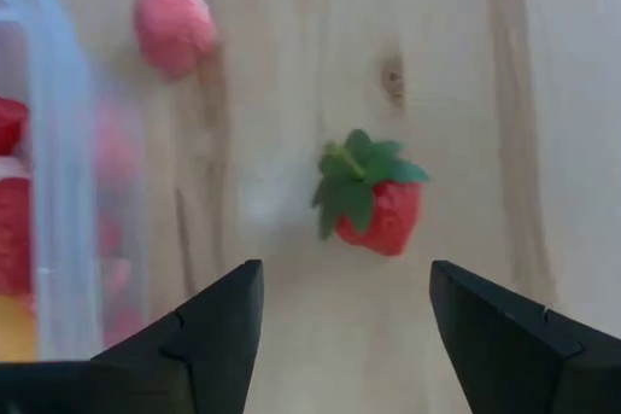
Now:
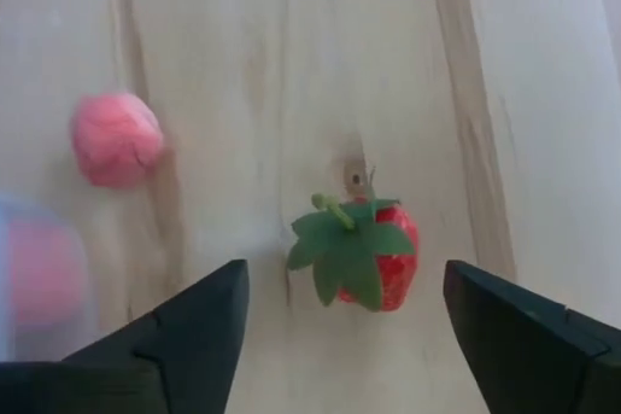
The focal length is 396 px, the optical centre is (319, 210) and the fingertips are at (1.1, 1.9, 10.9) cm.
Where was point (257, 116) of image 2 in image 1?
[304, 20]
